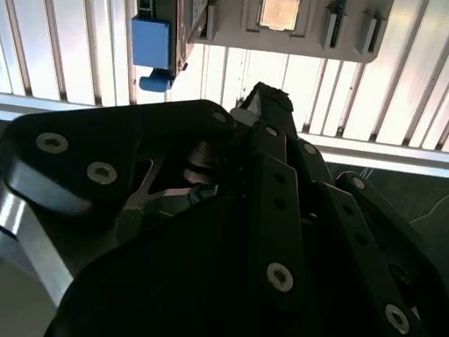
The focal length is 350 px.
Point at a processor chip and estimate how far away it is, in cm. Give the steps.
Location: (279, 5)
Endpoints: (260, 7), (297, 13)
Span in the image = √((297 − 260)² + (13 − 7)²) = 37 px
Physical span ≈ 3.4 cm
Depth = focal length × physical span ÷ span in the image = 350 × 3.4 ÷ 37 = 32.2 cm
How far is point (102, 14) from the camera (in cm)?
34.4
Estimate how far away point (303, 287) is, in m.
0.07
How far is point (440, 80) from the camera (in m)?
0.36
